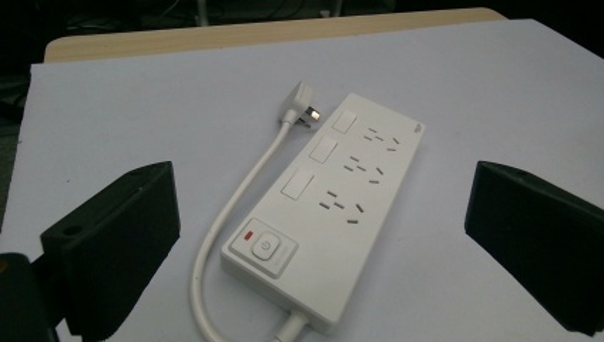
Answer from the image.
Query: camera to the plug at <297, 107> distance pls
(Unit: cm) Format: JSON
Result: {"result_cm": 29.2}
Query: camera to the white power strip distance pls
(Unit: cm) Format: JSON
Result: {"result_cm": 20.5}
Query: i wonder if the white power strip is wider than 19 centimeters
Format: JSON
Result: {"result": false}
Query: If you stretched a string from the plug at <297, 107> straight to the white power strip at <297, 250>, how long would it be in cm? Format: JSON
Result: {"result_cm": 14.2}
